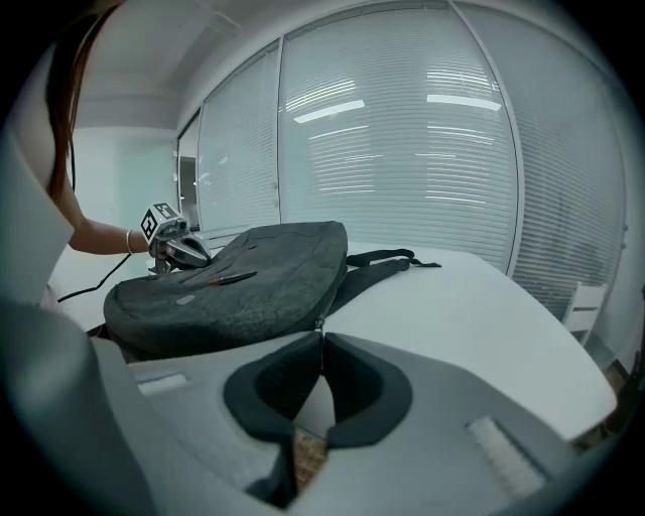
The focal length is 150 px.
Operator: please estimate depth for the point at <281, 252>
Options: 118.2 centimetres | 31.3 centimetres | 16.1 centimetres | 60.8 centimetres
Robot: 31.3 centimetres
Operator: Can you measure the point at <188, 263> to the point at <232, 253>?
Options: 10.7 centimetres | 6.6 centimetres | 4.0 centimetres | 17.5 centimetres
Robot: 10.7 centimetres
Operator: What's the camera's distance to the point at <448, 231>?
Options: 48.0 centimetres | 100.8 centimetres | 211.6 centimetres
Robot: 48.0 centimetres
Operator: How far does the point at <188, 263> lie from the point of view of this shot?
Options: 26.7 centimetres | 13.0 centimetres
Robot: 26.7 centimetres
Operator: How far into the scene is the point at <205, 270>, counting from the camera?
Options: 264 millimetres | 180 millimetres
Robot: 264 millimetres
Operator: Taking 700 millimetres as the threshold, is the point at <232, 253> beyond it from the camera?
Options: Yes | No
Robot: No
